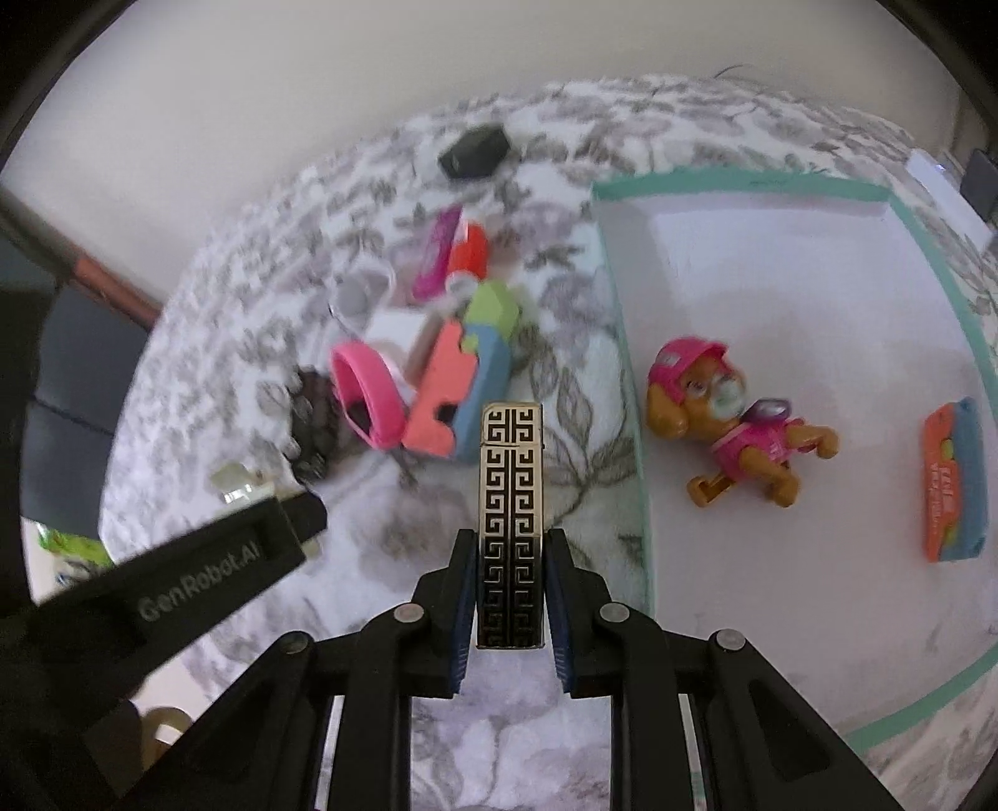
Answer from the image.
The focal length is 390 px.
Input: As the camera sees it, how much left or right, up or down, and forward or back does the toy dog @ (x=736, y=425) need to travel to get to the slim gold-and-black patterned lighter @ (x=510, y=512)?
Output: left: 8.6 centimeters, down: 2.8 centimeters and back: 0.8 centimeters
Input: Based on the photo, is the slim gold-and-black patterned lighter too wide to grip with fingers that open to 1 centimeter? True or false?
Output: true
